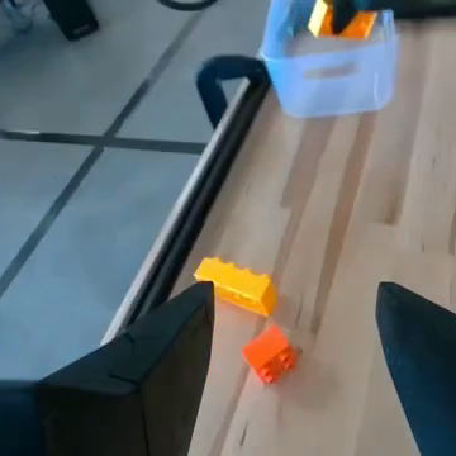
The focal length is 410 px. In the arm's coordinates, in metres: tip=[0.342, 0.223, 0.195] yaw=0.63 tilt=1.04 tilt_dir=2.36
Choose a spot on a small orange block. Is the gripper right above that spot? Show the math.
Small orange block: pixel (269, 355)
Spot straight below the gripper: (365, 452)
Gap right in the picture ≈ -0.055 m
Gap up in the picture ≈ 0.059 m
Picture right, in the arm's axes = (cos(yaw), sin(yaw)) = (cos(0.63), sin(0.63)) = (0.808, 0.589)
Picture up, in the arm's axes = (-sin(yaw), cos(yaw)) = (-0.589, 0.808)
Move = gap right × picture right + gap up × picture up = -0.055 × (0.808, 0.589) + 0.059 × (-0.589, 0.808) = (-0.079, 0.015) m
Goal = tip + move = (0.342, 0.223) + (-0.079, 0.015) = (0.263, 0.238) m
Distance to move = √((-0.079)² + 0.015²) = 0.080 m
Lined up (within 0.02 m)? 0.080 ≥ 0.02, so no
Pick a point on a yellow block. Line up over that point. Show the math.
Yellow block: pixel (234, 284)
Spot straight below the gripper: (365, 452)
Gap right in the picture ≈ -0.082 m
Gap up in the picture ≈ 0.118 m
Picture right, in the arm's axes = (cos(yaw), sin(yaw)) = (cos(0.63), sin(0.63)) = (0.808, 0.589)
Picture up, in the arm's axes = (-sin(yaw), cos(yaw)) = (-0.589, 0.808)
Move = gap right × picture right + gap up × picture up = -0.082 × (0.808, 0.589) + 0.118 × (-0.589, 0.808) = (-0.136, 0.047) m
Goal = tip + move = (0.342, 0.223) + (-0.136, 0.047) = (0.206, 0.270) m
Distance to move = √((-0.136)² + 0.047²) = 0.144 m
Lined up before the move (within 0.02 m)? 0.144 ≥ 0.02, so no
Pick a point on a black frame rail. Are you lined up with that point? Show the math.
Black frame rail: pixel (179, 241)
Spot straight below the gripper: (365, 452)
Gap right in the picture ≈ -0.144 m
Gap up in the picture ≈ 0.182 m
Picture right, in the arm's axes = (cos(yaw), sin(yaw)) = (cos(0.63), sin(0.63)) = (0.808, 0.589)
Picture up, in the arm's axes = (-sin(yaw), cos(yaw)) = (-0.589, 0.808)
Move = gap right × picture right + gap up × picture up = -0.144 × (0.808, 0.589) + 0.182 × (-0.589, 0.808) = (-0.224, 0.062) m
Goal = tip + move = (0.342, 0.223) + (-0.224, 0.062) = (0.118, 0.285) m
Distance to move = √((-0.224)² + 0.062²) = 0.232 m
Lined up (within 0.02 m)? 0.232 ≥ 0.02, so no
